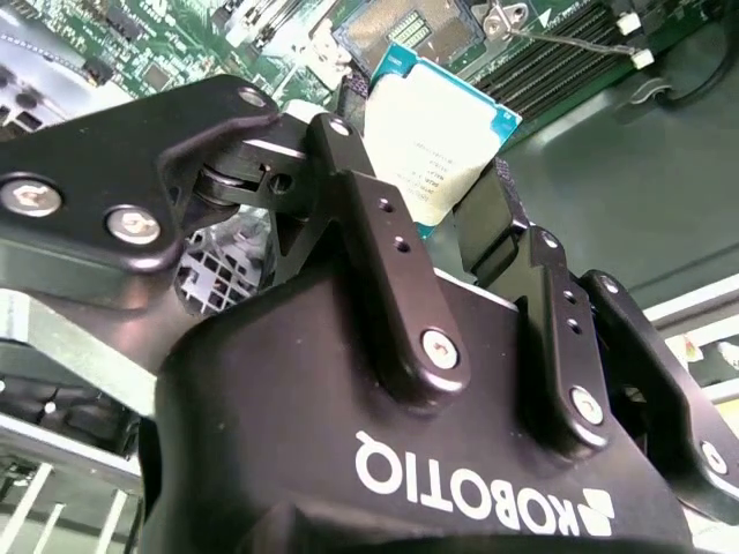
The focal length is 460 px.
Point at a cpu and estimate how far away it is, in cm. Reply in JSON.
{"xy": [445, 110], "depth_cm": 12.7}
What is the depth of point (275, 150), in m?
0.10
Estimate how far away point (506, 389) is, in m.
0.07
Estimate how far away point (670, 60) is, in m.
0.23
